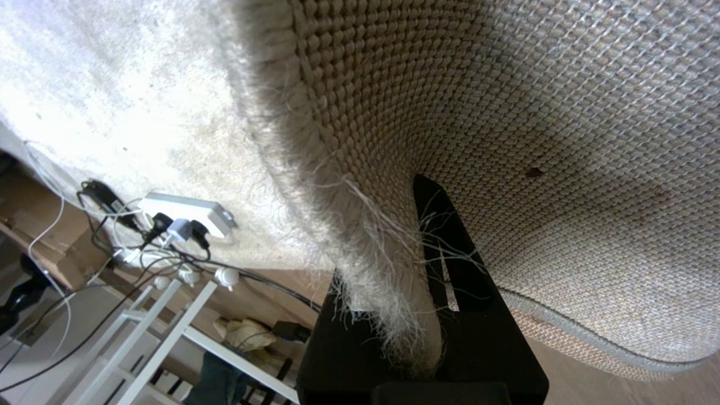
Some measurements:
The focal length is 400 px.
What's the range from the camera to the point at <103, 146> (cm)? Approximately 66.6 cm
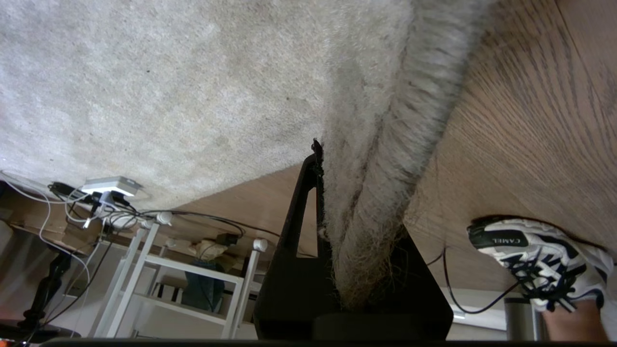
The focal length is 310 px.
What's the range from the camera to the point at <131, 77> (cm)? Approximately 38.4 cm
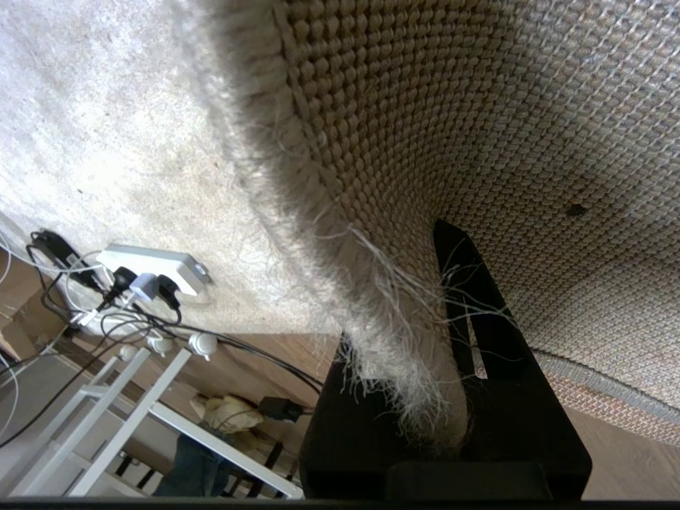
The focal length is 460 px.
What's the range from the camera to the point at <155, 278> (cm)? Approximately 67.8 cm
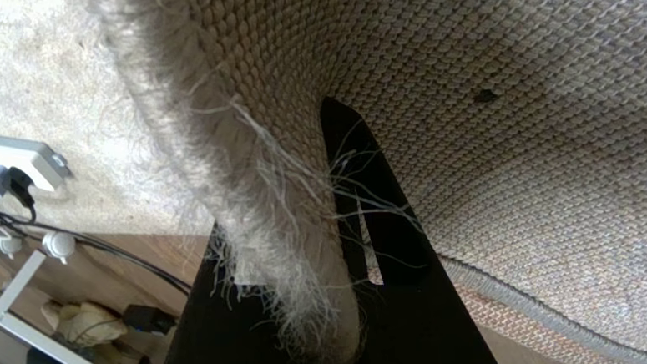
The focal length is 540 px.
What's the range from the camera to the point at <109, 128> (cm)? Approximately 52.2 cm
